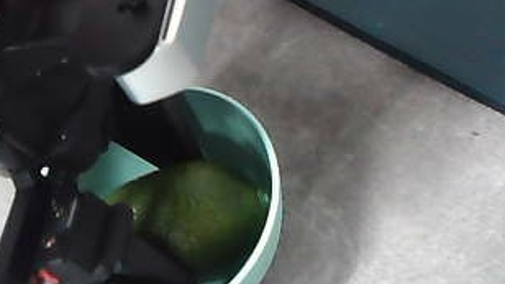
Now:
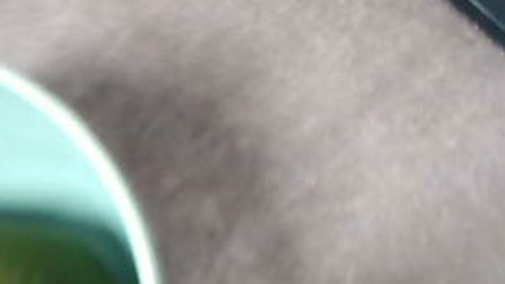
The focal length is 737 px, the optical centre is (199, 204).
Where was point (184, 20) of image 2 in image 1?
[276, 94]
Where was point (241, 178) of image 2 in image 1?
[313, 162]
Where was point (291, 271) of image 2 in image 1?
[345, 202]
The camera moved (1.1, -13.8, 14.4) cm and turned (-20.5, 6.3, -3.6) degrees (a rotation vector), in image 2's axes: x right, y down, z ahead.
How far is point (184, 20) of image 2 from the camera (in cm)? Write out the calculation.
Same point in image 1: (276, 94)
Lens distortion: small
With the camera's turn undone = (276, 94) rotated by (20.5, -6.3, 3.6) degrees = (215, -199)
Disparity in y = -199 - 20 = -219 px
Pixels from centre = -199 - 204 = -403 px
Depth = (focal length · move down - pixels from centre · move ahead) / disparity = (737 · (-13.8) - (-403) · 14.4) / (-219) = (-10170.6 - (-5803.2)) / (-219) = -4367.4 / (-219) = 19.9 cm
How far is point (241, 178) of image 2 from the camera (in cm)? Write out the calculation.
Same point in image 1: (313, 162)
Lens distortion: small
With the camera's turn undone = (313, 162) rotated by (20.5, -6.3, 3.6) degrees = (248, -113)
Disparity in y = -113 - 178 = -291 px
Pixels from centre = -113 - 204 = -317 px
Depth = (focal length · move down - pixels from centre · move ahead) / disparity = (737 · (-13.8) - (-317) · 14.4) / (-291) = (-10170.6 - (-4564.8)) / (-291) = -5605.8 / (-291) = 19.3 cm
